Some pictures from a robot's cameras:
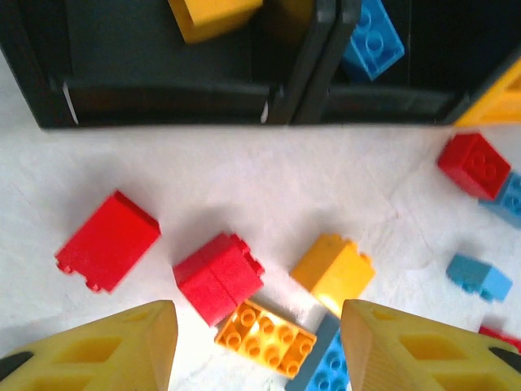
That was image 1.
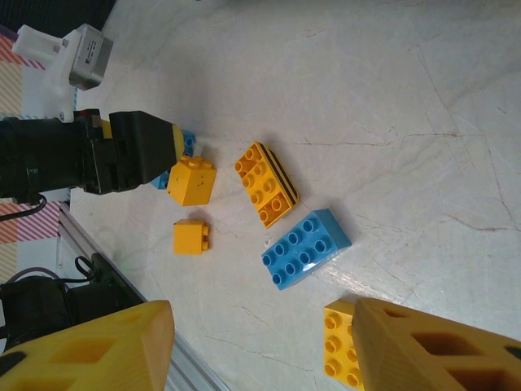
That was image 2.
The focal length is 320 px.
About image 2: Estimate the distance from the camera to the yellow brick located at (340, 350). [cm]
20.9 cm
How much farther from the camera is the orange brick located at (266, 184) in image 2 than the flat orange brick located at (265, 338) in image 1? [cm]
4.6 cm
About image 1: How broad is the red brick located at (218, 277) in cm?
4.6 cm
